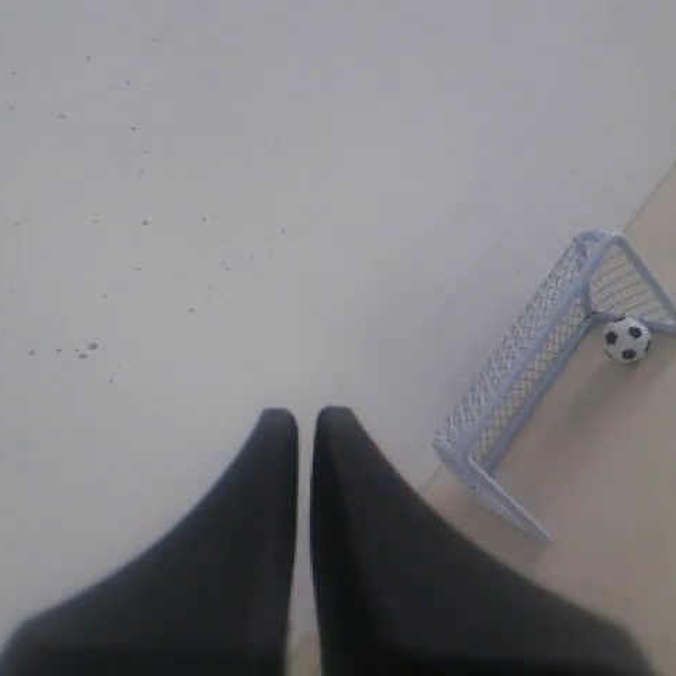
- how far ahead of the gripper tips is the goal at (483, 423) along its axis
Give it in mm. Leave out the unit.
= 307
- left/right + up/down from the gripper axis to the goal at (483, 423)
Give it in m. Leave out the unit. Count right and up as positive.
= (+0.116, -0.164)
